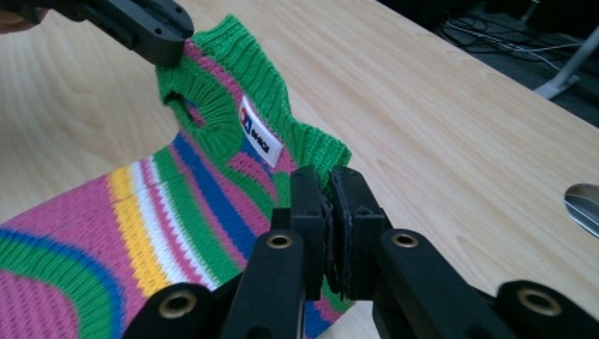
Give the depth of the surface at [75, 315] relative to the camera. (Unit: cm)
16.3 centimeters
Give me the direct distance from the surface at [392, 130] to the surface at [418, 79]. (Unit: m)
0.079 meters
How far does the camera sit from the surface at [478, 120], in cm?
26.6 centimeters
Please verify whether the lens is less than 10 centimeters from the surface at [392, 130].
no
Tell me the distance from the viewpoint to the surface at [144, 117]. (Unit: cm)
25.5 centimeters
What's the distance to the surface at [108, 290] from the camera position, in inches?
6.8 inches
